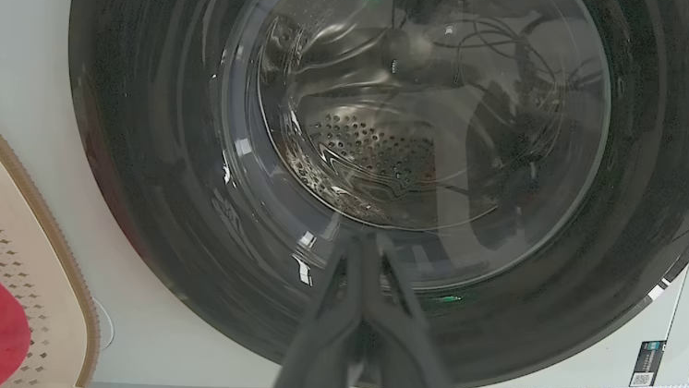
please estimate depth for the surface at (246,222) approx. 0.373m
What's the straight distance from the basket located at (45,289) over to the door located at (414,104)? approx. 0.374m
Tell me if the basket located at (45,289) is beyond 0.2m from the camera. Return a boolean. true
If I'm looking through this camera, how far away is the door located at (414,104)? approx. 0.356m
Looking at this photo, what's the depth of the surface at (644,276)? approx. 0.318m
